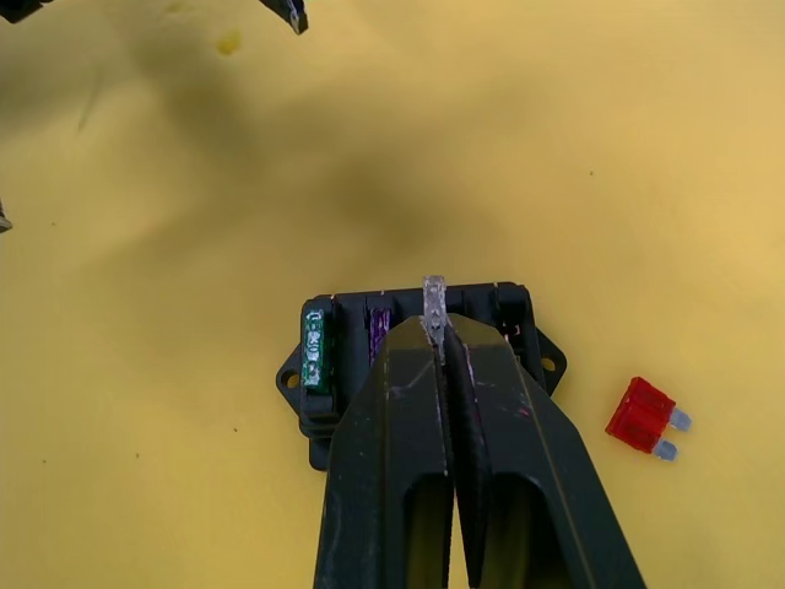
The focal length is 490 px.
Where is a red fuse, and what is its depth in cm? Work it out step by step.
Position in the image: (644, 416)
Opposite edges: (637, 449), (666, 395)
Apparent size = sqrt((666 - 637)^2 + (449 - 395)^2) = 61 px
Physical size ≈ 1.8 cm
Distance from the camera = focal length * physical size / apparent size = 490 * 1.8 / 61 = 14.5 cm
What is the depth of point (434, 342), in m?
0.084
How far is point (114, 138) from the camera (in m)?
0.182
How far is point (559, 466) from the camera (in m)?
0.060
